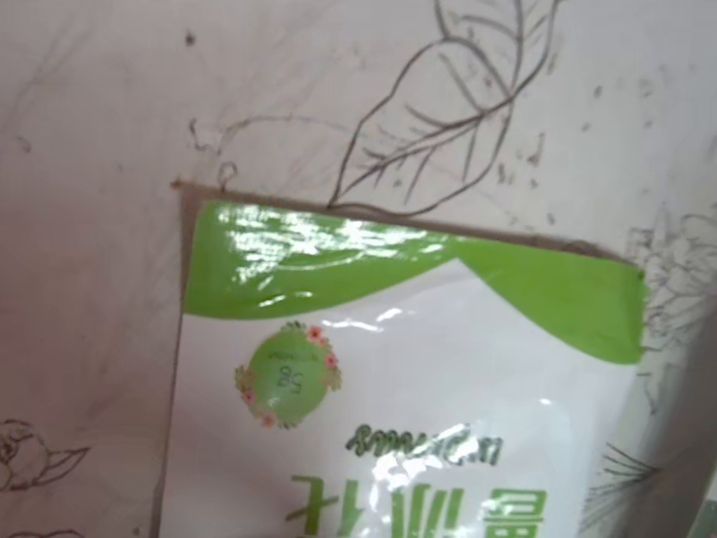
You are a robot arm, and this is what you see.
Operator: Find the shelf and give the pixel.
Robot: I can't see the shelf here.
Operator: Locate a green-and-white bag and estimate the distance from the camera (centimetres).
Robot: (x=398, y=440), 11 cm
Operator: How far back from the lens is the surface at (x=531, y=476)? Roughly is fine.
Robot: Looks like 13 cm.
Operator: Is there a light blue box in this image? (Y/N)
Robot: N.
